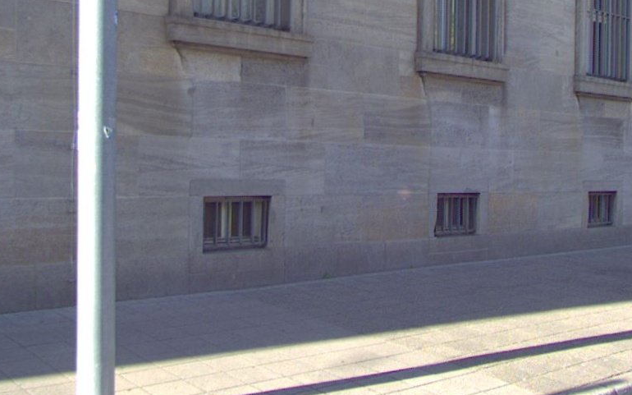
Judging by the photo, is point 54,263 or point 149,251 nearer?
point 54,263

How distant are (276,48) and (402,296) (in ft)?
8.92

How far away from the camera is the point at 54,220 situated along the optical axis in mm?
7018

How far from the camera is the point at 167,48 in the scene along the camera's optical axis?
25.0ft

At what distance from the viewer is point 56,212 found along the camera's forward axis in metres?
6.90

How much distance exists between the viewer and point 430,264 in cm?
979

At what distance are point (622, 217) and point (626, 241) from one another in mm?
371

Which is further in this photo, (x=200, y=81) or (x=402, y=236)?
(x=402, y=236)

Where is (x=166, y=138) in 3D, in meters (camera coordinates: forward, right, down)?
(7.65, -1.40, -0.53)

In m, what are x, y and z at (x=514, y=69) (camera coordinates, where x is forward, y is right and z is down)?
(10.90, 2.68, -1.67)

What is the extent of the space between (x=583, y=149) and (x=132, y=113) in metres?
7.24

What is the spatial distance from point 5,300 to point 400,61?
5.08 metres

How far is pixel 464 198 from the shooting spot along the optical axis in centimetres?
1069

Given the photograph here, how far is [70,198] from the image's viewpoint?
7087 millimetres

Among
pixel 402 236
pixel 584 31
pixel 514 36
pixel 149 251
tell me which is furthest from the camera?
pixel 584 31

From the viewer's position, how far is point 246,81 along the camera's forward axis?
820cm

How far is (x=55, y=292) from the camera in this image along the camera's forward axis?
695 cm

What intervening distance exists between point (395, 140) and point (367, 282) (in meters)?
1.82

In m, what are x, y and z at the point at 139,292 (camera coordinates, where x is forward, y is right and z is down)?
(7.56, -1.61, 0.84)

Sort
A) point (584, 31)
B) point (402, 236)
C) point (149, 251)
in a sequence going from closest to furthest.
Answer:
point (149, 251), point (402, 236), point (584, 31)

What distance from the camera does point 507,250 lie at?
10.9m

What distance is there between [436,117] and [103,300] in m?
4.70

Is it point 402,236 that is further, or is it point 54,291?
point 402,236
